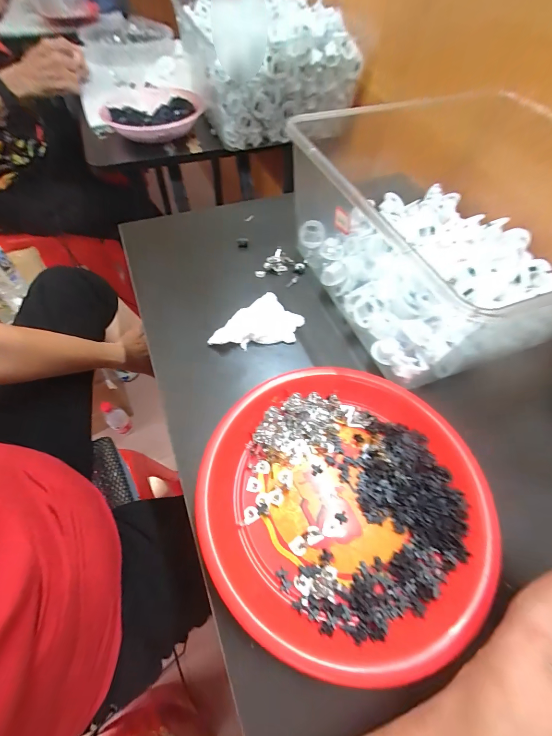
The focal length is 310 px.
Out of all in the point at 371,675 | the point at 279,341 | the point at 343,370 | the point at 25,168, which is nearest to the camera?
the point at 371,675

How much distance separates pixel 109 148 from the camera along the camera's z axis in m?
0.624

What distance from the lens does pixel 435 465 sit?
27.5cm

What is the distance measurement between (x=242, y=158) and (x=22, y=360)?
2.096 feet

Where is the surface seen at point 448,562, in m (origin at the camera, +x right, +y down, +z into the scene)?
(0.133, 0.152, 0.234)

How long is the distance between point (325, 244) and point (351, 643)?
421mm

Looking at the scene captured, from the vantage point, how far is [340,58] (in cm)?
55.3

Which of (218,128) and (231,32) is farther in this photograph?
(218,128)

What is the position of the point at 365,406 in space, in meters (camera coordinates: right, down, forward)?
(0.088, 0.041, 0.308)

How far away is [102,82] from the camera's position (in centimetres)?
72.4

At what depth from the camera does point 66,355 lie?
0.439 m

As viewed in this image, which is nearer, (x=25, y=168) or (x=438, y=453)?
(x=438, y=453)

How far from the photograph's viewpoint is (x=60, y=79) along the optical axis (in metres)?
0.653

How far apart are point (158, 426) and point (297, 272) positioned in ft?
2.782

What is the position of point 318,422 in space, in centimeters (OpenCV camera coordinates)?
(4.1, 5.5, 29.8)

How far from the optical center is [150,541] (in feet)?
1.242

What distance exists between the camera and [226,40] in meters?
0.551

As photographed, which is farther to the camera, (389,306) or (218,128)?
(218,128)

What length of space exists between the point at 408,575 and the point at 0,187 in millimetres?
1102

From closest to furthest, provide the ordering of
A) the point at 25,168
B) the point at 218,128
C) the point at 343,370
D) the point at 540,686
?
the point at 540,686
the point at 343,370
the point at 218,128
the point at 25,168

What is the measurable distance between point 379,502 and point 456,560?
6.5 cm

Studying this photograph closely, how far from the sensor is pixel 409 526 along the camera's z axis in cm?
24.8

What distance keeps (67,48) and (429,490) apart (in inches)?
40.94
